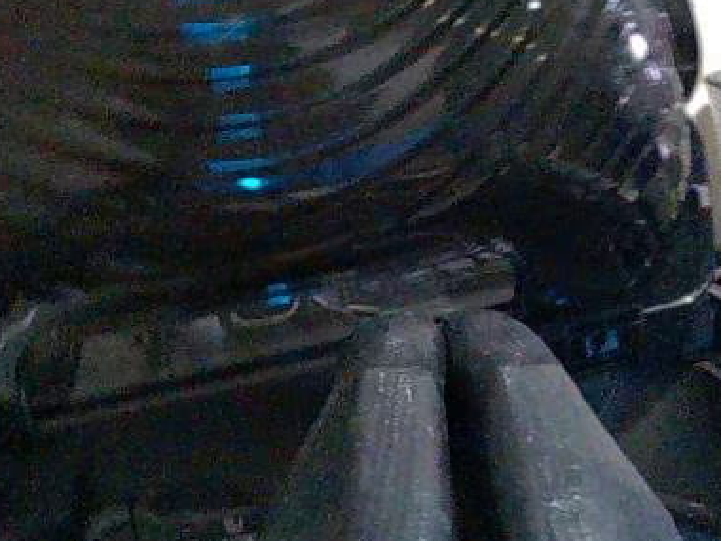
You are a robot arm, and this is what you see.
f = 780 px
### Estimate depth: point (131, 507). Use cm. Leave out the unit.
44.5

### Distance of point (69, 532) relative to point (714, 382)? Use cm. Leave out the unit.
39.1

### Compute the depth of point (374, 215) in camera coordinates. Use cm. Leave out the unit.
36.7

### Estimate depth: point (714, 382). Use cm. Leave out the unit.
46.1

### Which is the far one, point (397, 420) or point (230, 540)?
point (230, 540)

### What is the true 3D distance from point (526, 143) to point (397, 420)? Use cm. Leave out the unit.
31.2

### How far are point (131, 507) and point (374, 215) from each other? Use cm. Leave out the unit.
22.7

